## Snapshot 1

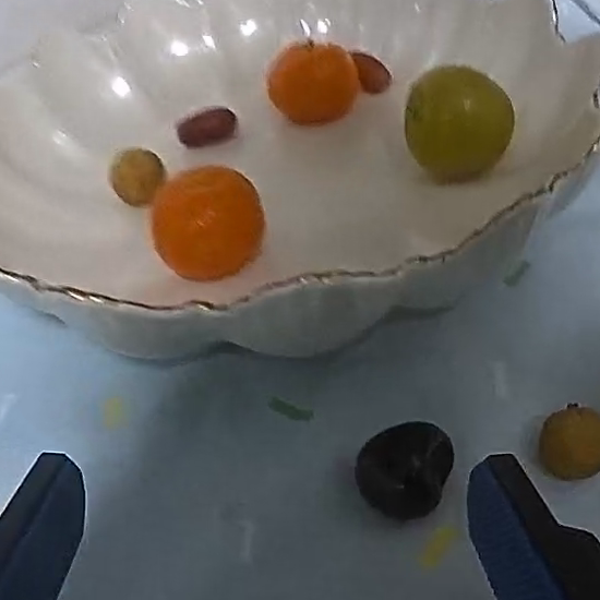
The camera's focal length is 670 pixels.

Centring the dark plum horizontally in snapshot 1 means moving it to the left.
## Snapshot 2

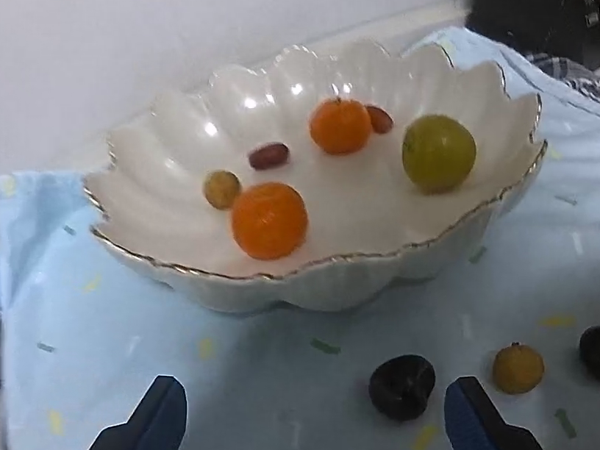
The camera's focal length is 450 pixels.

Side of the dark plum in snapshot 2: right.
